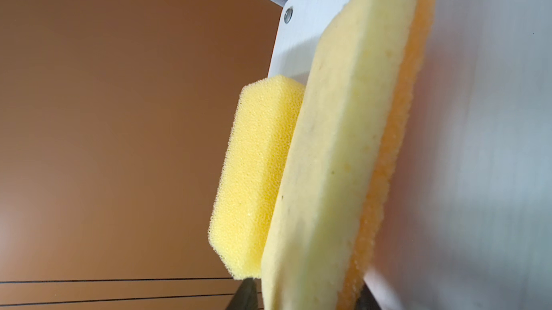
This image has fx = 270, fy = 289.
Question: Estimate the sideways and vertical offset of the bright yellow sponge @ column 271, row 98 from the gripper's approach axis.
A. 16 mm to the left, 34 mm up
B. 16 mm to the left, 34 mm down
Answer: A. 16 mm to the left, 34 mm up

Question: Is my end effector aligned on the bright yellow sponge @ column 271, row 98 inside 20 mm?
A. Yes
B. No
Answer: B. No

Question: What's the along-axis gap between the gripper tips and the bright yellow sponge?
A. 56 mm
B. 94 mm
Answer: B. 94 mm

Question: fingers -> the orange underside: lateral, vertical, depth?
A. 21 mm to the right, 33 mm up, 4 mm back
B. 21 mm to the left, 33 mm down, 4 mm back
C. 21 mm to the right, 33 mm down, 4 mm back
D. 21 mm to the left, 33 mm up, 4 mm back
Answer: A. 21 mm to the right, 33 mm up, 4 mm back

